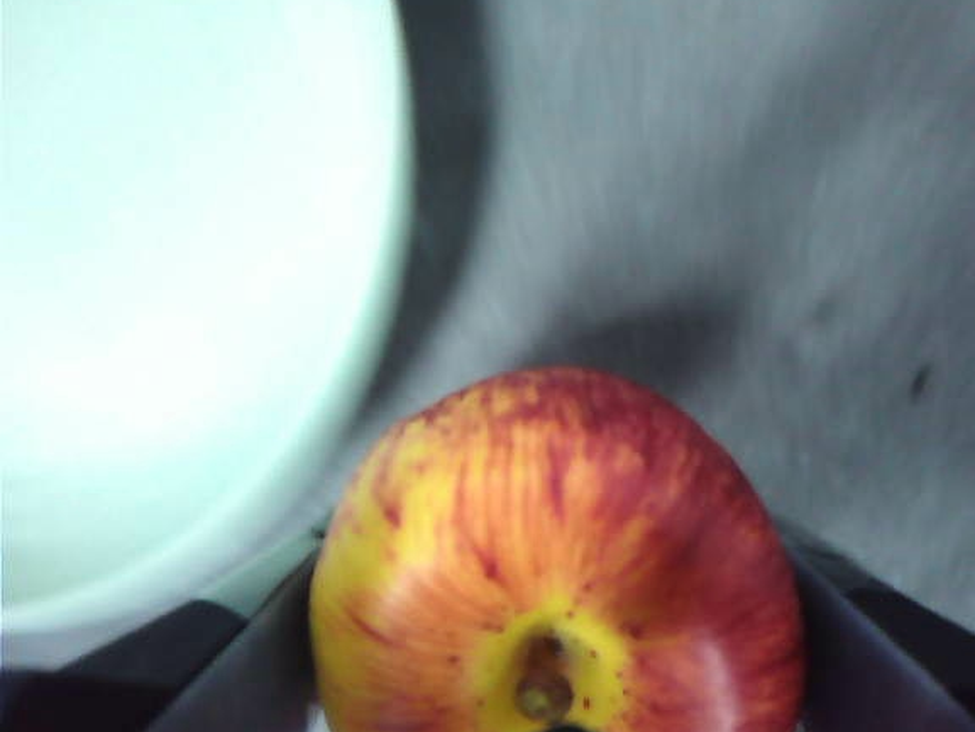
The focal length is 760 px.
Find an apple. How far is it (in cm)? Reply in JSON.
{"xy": [547, 554], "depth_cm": 8.6}
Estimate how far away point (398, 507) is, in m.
0.090
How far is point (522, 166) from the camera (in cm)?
16.4
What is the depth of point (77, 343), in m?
0.169
